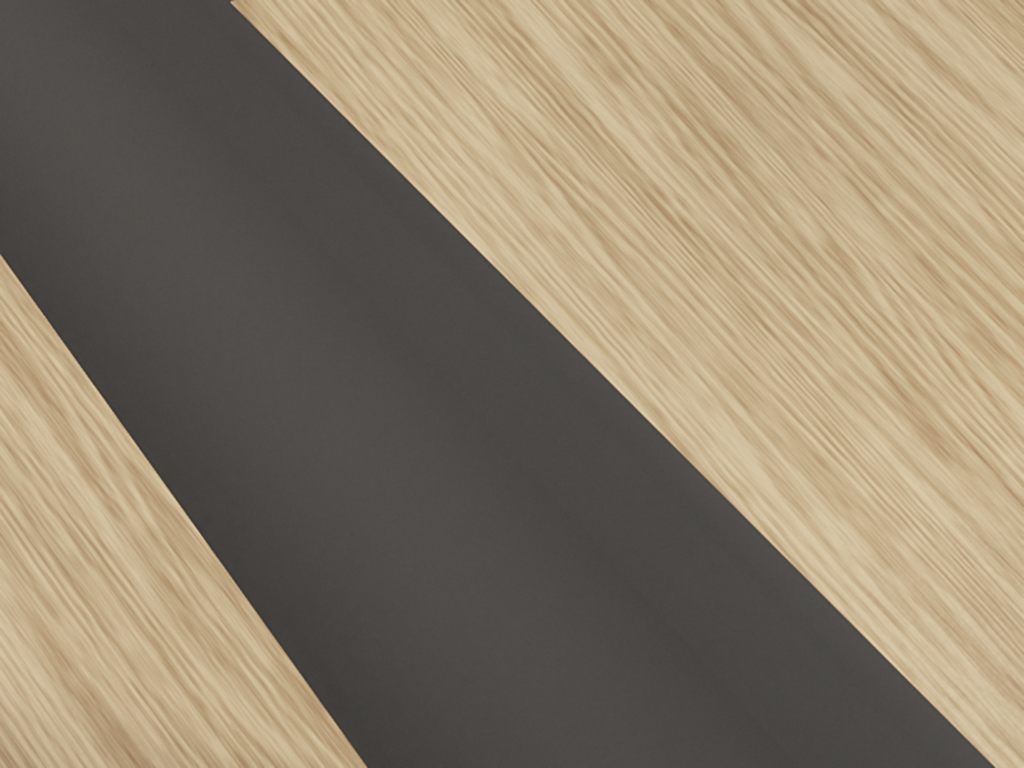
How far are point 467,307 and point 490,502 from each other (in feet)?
0.10

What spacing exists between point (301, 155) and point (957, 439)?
14.28 inches

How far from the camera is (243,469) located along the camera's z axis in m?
0.21

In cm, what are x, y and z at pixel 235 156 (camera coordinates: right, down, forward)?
(-3.5, -2.9, 22.9)

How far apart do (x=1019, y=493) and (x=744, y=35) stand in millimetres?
178

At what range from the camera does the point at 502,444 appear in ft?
0.63

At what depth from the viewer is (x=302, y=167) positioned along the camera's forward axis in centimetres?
22.8

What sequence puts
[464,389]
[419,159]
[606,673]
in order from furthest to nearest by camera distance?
[419,159] > [464,389] > [606,673]

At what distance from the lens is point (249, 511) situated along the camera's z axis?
208mm

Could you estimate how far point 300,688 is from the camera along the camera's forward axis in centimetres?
52.1

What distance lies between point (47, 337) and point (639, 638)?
41.7 centimetres

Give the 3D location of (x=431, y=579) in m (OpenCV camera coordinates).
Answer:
(-0.008, 0.020, 0.187)

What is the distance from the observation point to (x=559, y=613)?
7.08 inches

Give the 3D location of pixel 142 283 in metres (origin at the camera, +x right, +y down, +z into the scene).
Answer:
(-0.046, -0.013, 0.224)

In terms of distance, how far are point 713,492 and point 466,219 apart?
0.38 meters

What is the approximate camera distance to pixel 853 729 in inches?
6.68

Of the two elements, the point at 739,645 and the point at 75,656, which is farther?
the point at 75,656

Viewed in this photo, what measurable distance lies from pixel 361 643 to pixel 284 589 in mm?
15

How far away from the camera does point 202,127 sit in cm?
23.3

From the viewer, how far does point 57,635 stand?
526 mm

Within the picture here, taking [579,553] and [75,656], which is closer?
[579,553]

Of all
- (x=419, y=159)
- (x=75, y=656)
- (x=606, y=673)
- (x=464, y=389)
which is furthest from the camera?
(x=419, y=159)
